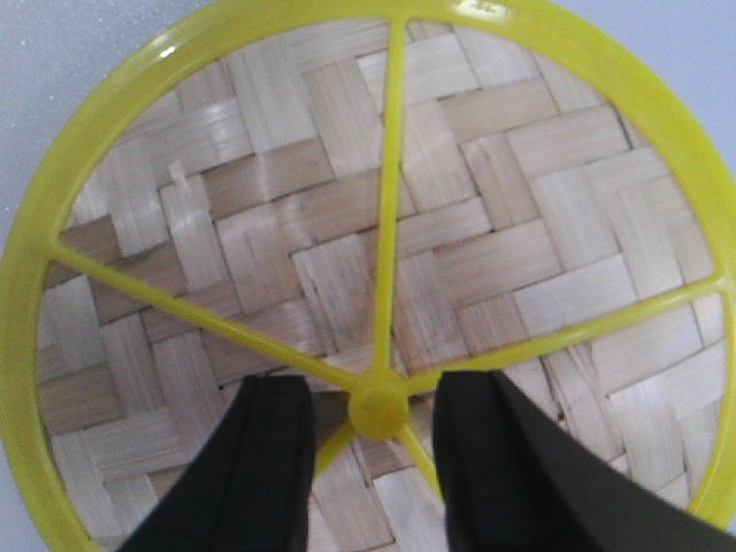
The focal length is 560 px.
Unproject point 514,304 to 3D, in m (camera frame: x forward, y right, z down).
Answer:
(0.141, 0.037, 0.010)

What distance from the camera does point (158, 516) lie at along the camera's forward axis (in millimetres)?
74

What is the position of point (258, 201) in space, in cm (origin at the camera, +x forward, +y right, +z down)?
(14.3, -2.7, -1.5)

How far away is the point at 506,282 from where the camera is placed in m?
0.14

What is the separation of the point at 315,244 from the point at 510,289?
0.05 m

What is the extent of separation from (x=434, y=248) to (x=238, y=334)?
5.3cm

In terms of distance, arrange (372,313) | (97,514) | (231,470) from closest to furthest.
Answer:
(231,470) < (372,313) < (97,514)

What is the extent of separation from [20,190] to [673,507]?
18.4 cm

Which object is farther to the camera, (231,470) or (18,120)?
(18,120)

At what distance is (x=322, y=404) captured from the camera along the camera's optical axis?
0.14 metres

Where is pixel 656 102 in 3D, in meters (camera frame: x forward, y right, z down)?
(0.153, 0.078, -0.043)

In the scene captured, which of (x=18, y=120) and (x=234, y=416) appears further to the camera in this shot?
(x=18, y=120)

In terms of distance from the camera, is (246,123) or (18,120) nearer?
(246,123)

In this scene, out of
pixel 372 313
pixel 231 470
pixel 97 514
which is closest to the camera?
pixel 231 470

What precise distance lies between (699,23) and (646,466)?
0.13 m

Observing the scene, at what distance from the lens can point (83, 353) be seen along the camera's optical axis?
15.4cm

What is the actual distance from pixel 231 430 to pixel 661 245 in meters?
0.12

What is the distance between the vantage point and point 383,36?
14.9 cm

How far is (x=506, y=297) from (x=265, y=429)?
0.07 metres

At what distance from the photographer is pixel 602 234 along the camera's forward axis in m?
0.15

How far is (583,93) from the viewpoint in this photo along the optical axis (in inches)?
5.92

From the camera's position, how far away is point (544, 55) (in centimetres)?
15.1

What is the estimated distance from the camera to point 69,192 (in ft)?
0.50
